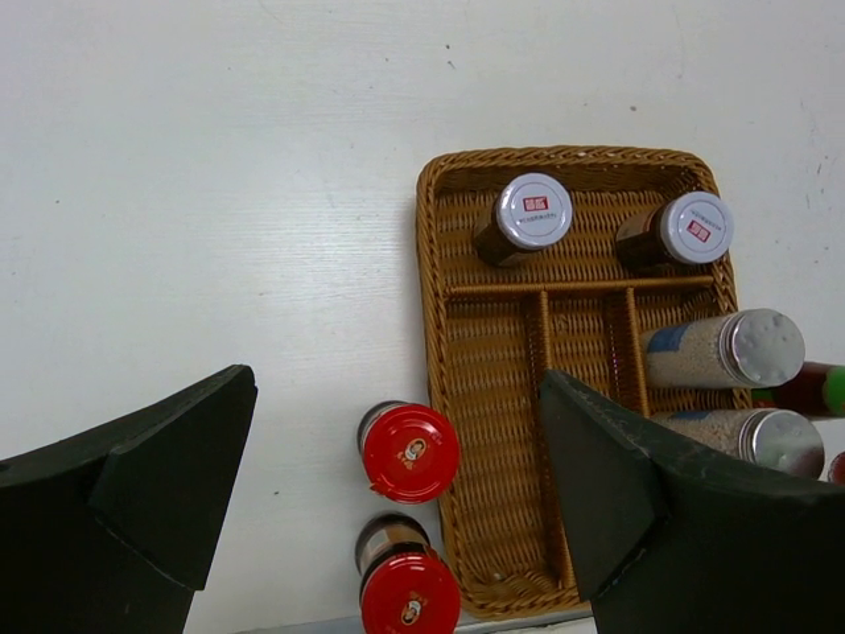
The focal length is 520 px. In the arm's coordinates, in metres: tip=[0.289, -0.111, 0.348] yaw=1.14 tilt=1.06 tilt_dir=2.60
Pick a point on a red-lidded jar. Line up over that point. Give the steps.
Red-lidded jar: at (409, 448)
Going straight down, the gripper lands at: (342, 400)
Error right in the picture ≈ 0.039 m
Error up in the picture ≈ -0.035 m
Picture right, in the arm's axes = (cos(yaw), sin(yaw)) = (cos(1.14), sin(1.14)) = (0.418, 0.909)
Picture up, in the arm's axes = (-sin(yaw), cos(yaw)) = (-0.909, 0.418)
Move = error right * picture right + error up * picture up = 0.039 * (0.418, 0.909) + (-0.035) * (-0.909, 0.418) = (0.048, 0.021) m
New position = tip + move = (0.289, -0.111) + (0.048, 0.021) = (0.337, -0.090) m
Distance to move = sqrt(0.048^2 + 0.021^2) = 0.052 m
Lined up before moving (within 0.02 m)? 0.052 >= 0.02, so no
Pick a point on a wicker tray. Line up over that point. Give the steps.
Wicker tray: at (568, 311)
Going straight down, the gripper lands at: (342, 400)
Error right in the picture ≈ 0.220 m
Error up in the picture ≈ 0.087 m
Picture right, in the arm's axes = (cos(yaw), sin(yaw)) = (cos(1.14), sin(1.14)) = (0.418, 0.909)
Picture up, in the arm's axes = (-sin(yaw), cos(yaw)) = (-0.909, 0.418)
Move = error right * picture right + error up * picture up = 0.220 * (0.418, 0.909) + 0.087 * (-0.909, 0.418) = (0.013, 0.236) m
New position = tip + move = (0.289, -0.111) + (0.013, 0.236) = (0.302, 0.125) m
Distance to move = sqrt(0.013^2 + 0.236^2) = 0.236 m
Lined up before moving (within 0.02 m)? 0.236 >= 0.02, so no
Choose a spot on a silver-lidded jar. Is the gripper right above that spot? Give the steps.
Silver-lidded jar: at (773, 439)
Going straight down, the gripper lands at: (342, 400)
Error right in the picture ≈ 0.295 m
Error up in the picture ≈ -0.031 m
Picture right, in the arm's axes = (cos(yaw), sin(yaw)) = (cos(1.14), sin(1.14)) = (0.418, 0.909)
Picture up, in the arm's axes = (-sin(yaw), cos(yaw)) = (-0.909, 0.418)
Move = error right * picture right + error up * picture up = 0.295 * (0.418, 0.909) + (-0.031) * (-0.909, 0.418) = (0.151, 0.255) m
New position = tip + move = (0.289, -0.111) + (0.151, 0.255) = (0.440, 0.144) m
Distance to move = sqrt(0.151^2 + 0.255^2) = 0.296 m
Lined up (within 0.02 m)? 0.296 >= 0.02, so no
